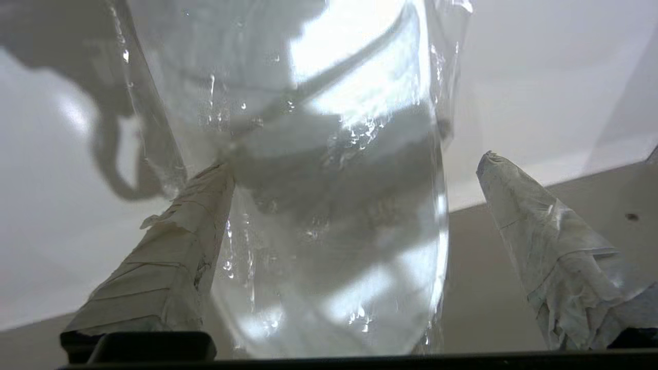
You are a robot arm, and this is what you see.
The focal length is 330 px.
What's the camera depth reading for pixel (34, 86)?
Looks like 12.7 centimeters.
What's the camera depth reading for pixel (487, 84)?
Looks like 17.3 centimeters.
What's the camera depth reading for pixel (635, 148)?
Looks like 23.8 centimeters.
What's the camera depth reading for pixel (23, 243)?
Looks like 18.3 centimeters.
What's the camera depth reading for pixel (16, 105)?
Looks like 13.0 centimeters.
